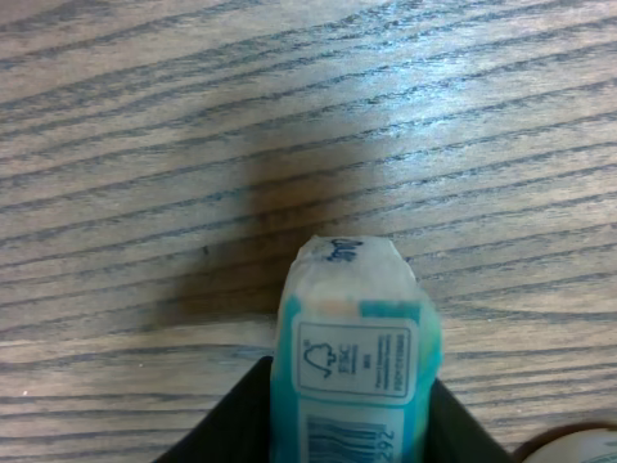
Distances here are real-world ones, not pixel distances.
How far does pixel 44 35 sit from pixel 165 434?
4.34 inches

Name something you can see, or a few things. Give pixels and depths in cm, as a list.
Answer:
- small white-and-teal packet (355, 360): 6.2 cm

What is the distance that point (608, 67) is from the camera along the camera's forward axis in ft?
0.34

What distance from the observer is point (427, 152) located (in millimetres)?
108

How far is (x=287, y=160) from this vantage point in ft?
0.36

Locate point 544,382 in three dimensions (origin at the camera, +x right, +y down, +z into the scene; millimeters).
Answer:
(70, 45, 117)

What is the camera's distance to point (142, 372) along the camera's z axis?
4.75 inches

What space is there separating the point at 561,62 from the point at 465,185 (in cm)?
4.0

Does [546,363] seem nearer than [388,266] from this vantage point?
No

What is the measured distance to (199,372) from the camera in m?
0.12

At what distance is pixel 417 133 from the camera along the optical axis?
0.11m

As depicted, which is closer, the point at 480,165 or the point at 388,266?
the point at 388,266

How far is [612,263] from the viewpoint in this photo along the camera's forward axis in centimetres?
11.0

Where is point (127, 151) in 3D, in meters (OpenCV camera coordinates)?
(-0.046, -0.021, 0.111)

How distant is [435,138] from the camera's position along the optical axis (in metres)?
0.11

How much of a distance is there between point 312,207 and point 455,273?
0.142ft

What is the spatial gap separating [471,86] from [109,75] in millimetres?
91
